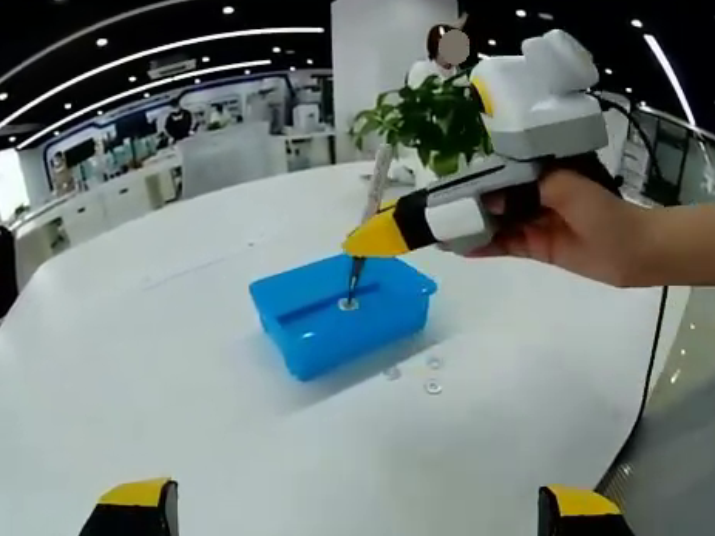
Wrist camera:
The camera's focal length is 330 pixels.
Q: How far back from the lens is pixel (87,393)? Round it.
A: 11 inches
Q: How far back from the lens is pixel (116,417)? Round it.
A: 10 inches
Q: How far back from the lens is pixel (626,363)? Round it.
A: 11 inches
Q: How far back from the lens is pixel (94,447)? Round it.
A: 8 inches
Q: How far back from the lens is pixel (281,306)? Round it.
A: 14 inches
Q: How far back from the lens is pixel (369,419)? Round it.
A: 10 inches
